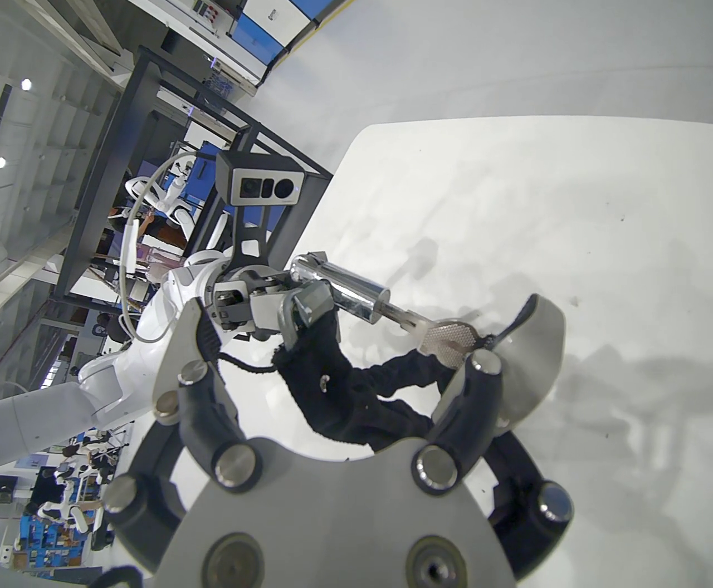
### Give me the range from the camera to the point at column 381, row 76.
The z-distance from the camera to the point at column 381, row 76 is 82.4 inches.

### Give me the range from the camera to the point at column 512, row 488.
The z-distance from the camera to the point at column 512, row 488 is 2.7 inches.

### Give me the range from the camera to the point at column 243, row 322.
The z-distance from the camera to the point at column 243, row 322 is 6.6 inches.

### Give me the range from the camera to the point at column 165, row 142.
The z-distance from the camera to the point at column 165, row 142 is 158.5 inches.

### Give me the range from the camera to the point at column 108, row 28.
The z-distance from the camera to the point at column 108, row 28 is 165.0 inches.

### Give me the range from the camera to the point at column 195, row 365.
The z-distance from the camera to the point at column 195, row 365 is 3.3 inches.

